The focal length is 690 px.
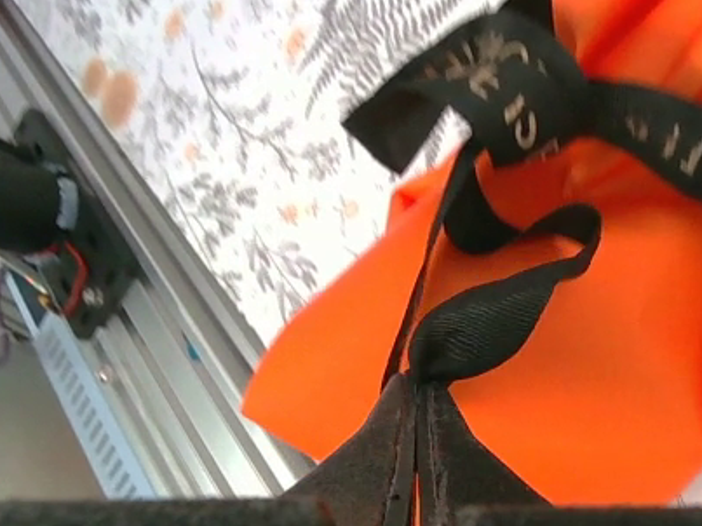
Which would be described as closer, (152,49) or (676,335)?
(676,335)

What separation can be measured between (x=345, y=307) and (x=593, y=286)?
0.069 metres

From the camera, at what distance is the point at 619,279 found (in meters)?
0.185

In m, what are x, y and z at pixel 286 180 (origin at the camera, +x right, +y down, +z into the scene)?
(-0.034, -0.044, 0.382)

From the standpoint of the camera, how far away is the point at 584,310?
18.5cm

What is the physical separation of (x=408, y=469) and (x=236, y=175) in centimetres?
33.4

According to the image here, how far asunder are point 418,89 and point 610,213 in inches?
2.65

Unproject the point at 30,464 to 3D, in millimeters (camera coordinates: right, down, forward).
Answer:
(-228, 145, 508)

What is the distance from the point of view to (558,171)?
19.8 centimetres

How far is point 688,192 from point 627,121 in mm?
26

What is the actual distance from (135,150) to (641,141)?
37.0 centimetres

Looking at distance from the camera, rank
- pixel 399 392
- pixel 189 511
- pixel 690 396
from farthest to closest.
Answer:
pixel 690 396 > pixel 399 392 > pixel 189 511

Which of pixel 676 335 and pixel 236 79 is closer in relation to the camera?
pixel 676 335

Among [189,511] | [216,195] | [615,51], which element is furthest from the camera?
[216,195]

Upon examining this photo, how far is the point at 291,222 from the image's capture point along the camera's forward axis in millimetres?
374

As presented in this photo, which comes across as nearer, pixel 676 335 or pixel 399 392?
pixel 399 392

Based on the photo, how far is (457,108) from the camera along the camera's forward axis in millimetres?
165

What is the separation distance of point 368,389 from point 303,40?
261mm

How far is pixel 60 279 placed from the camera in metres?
0.494

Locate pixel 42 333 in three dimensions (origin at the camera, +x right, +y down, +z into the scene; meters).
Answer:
(-0.222, 0.052, 0.520)

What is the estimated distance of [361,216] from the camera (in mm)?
344

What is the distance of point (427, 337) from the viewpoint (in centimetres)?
13.2

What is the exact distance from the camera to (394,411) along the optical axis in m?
0.118
